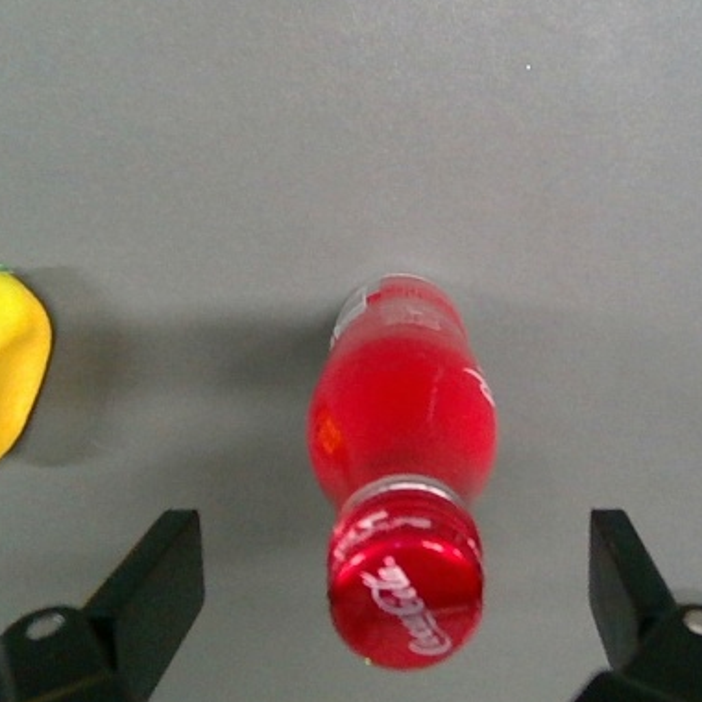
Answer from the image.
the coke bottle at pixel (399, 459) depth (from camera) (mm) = 145
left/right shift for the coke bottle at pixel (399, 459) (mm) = right by 3
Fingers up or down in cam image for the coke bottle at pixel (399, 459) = up
